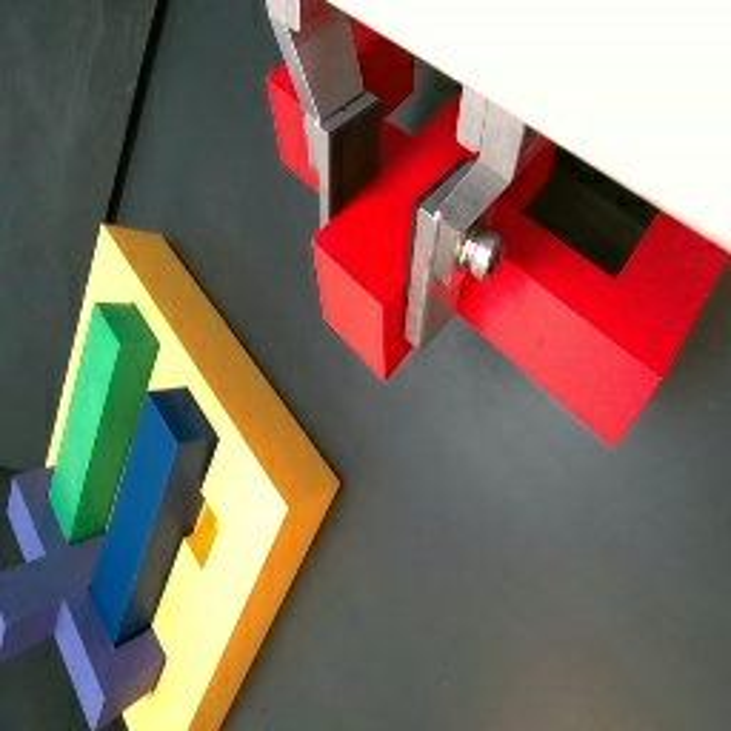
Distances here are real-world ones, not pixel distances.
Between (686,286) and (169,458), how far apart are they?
247mm

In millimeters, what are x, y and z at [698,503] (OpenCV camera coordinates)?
(145, 43, 188)

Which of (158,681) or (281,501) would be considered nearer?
(281,501)

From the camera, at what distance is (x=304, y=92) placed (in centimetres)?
13.6

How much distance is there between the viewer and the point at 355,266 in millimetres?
143

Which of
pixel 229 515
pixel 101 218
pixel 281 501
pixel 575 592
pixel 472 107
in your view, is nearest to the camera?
pixel 472 107

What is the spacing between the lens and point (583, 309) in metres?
0.131

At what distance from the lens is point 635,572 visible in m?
0.201

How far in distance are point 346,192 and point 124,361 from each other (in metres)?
0.205

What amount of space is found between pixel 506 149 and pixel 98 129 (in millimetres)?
404

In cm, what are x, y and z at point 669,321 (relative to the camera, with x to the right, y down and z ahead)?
(9.0, -1.0, 12.8)

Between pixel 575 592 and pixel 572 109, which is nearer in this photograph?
pixel 572 109

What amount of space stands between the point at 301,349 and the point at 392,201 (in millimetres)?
161

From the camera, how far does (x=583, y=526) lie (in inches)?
8.36

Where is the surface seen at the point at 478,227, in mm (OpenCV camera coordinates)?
(34, -30, 125)

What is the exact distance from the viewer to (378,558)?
0.277m

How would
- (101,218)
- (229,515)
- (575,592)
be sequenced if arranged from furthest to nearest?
(101,218) → (229,515) → (575,592)

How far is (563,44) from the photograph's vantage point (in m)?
0.063

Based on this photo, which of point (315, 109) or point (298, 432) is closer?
point (315, 109)

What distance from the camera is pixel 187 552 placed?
11.68 inches

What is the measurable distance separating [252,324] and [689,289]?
0.866ft

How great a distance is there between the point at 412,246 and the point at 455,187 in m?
0.018

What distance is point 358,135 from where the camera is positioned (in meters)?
0.145
